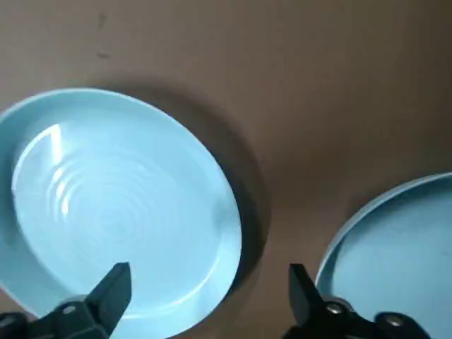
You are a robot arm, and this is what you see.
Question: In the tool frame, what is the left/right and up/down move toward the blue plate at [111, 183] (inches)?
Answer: left by 2.8 / up by 1.6

